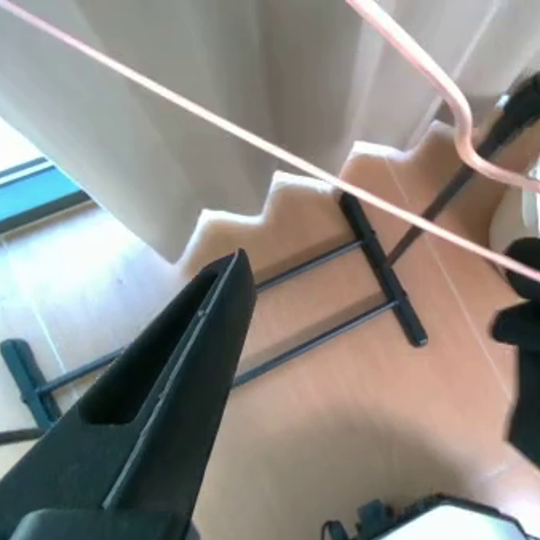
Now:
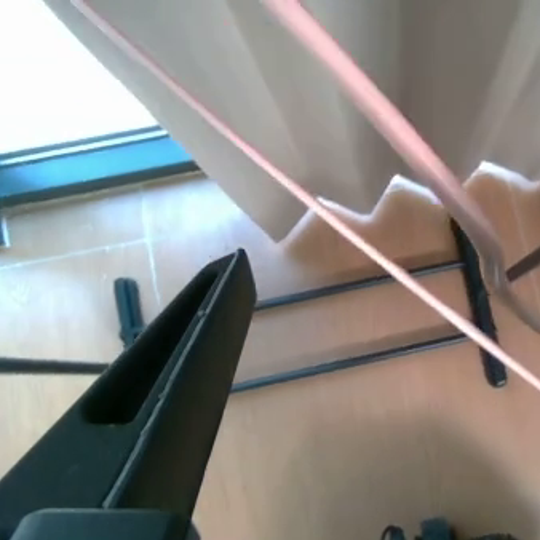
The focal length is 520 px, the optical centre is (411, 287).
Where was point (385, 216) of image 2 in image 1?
[275, 214]
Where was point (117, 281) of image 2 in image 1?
[3, 345]
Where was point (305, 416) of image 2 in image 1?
[247, 425]
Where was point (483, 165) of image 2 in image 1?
[356, 145]
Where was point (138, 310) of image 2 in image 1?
[37, 370]
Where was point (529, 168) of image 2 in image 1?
[399, 140]
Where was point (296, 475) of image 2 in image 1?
[252, 484]
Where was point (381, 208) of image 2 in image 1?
[269, 207]
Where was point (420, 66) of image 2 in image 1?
[285, 58]
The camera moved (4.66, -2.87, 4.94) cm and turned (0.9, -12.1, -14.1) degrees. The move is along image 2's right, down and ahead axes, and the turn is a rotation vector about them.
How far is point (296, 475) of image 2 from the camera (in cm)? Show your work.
Match in image 1: (252, 484)
Lens distortion: small
Corrected for the turn = (252, 484) rotated by (-0.9, 12.1, 14.1) degrees = (323, 454)
Disparity in x = 323 − 296 = 27 px
Pixels from centre = 323 − 411 = -88 px
Depth = (focal length × move right − pixels from centre × move ahead) / disparity = (520 × 4.66 − (-88) × 4.94) / 27 = (2423.2 − (-434.72)) / 27 = 2857.92 / 27 = 105.8 cm
